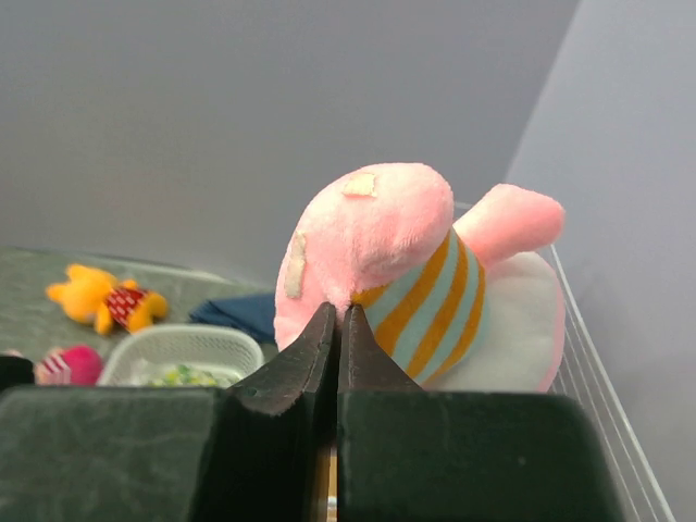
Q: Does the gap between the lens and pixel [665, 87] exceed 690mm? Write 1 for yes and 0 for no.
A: 0
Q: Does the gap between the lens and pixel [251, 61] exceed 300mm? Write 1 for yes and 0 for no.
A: 1
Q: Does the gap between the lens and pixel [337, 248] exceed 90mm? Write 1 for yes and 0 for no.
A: 1
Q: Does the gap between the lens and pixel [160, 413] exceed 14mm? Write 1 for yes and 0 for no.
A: 1
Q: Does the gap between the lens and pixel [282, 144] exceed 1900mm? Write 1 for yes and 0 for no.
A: 0
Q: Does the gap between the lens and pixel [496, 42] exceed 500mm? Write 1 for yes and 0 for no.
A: 1
